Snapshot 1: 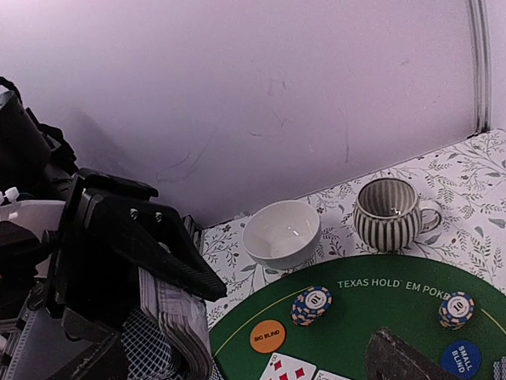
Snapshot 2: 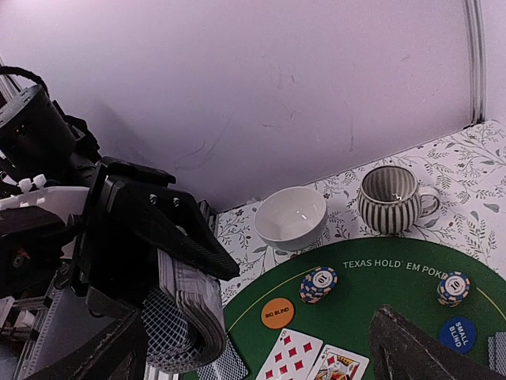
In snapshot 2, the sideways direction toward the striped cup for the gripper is right.
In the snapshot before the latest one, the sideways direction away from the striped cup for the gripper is left.
